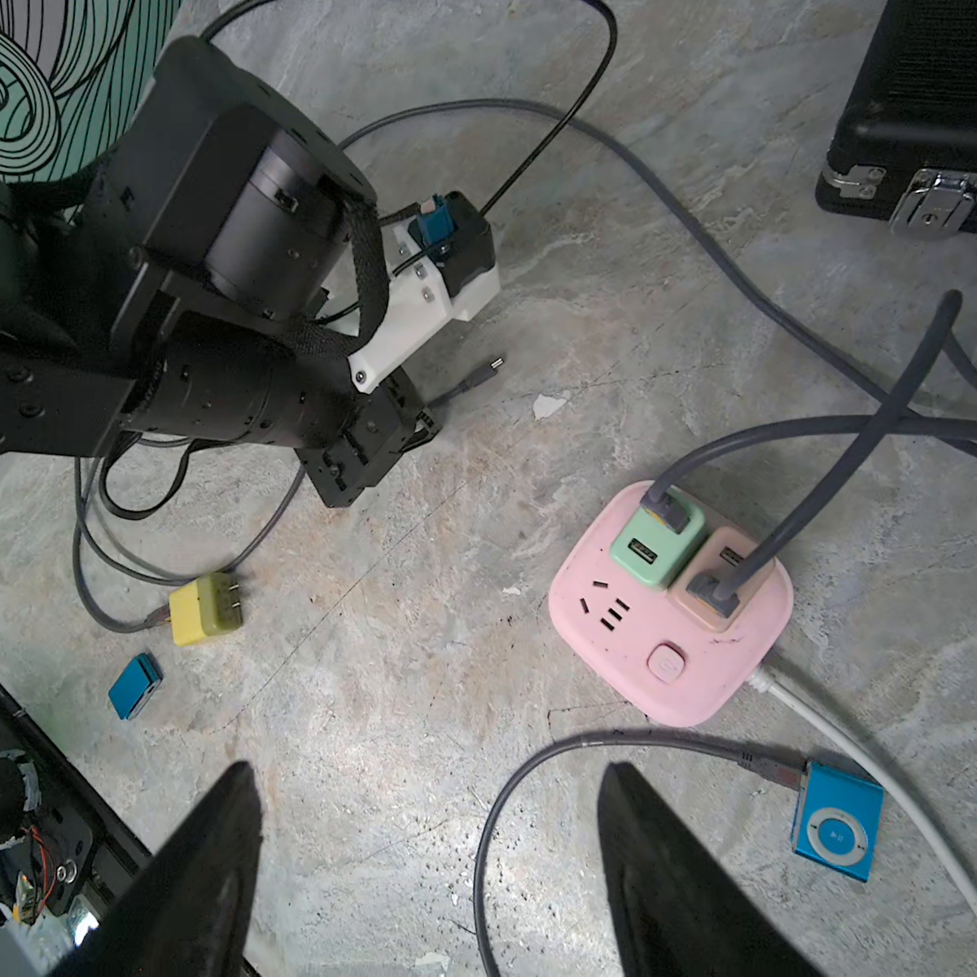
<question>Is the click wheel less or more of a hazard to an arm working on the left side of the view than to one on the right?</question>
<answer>less</answer>
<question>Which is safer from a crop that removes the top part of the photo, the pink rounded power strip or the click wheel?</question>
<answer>the click wheel</answer>
